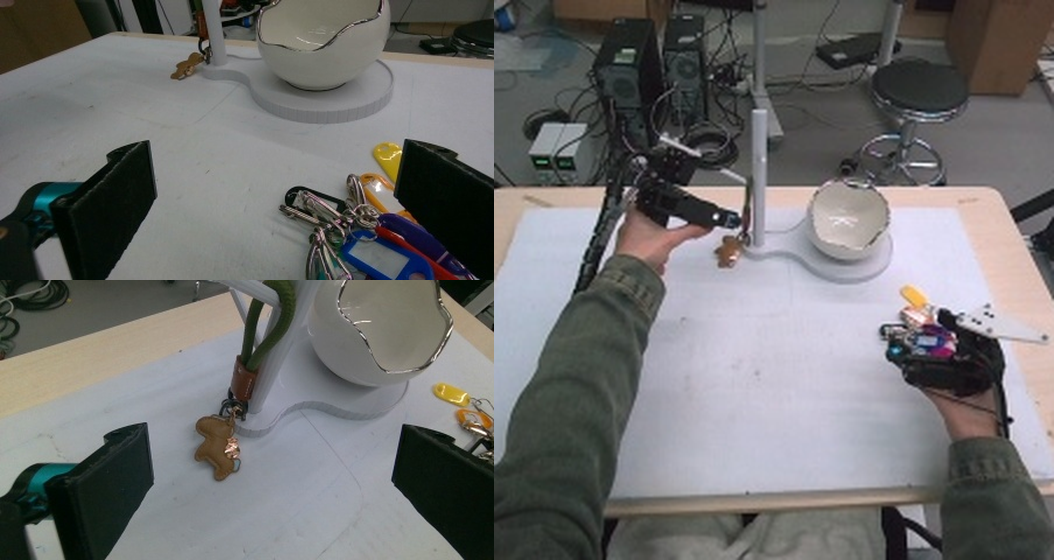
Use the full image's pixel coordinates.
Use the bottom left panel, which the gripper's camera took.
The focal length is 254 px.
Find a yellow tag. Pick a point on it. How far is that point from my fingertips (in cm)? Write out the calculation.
Where the fingertips would meet: pixel (268, 436), depth ≈ 11.4 cm
Yellow tag: pixel (450, 393), depth ≈ 32.3 cm
Forward = object depth − fingertip depth = 32.3 − 11.4 = 20.9 cm
Right of the fingertips ≈ 25.2 cm
Down from the fingertips ≈ -4.2 cm
Distance = √(forward² + right² + down²) = √(20.9² + 25.2² + (-4.2)²) = 33.0 cm
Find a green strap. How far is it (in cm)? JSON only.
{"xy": [284, 324], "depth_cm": 14.1}
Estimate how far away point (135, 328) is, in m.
0.304
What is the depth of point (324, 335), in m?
0.240
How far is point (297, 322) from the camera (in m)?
0.150
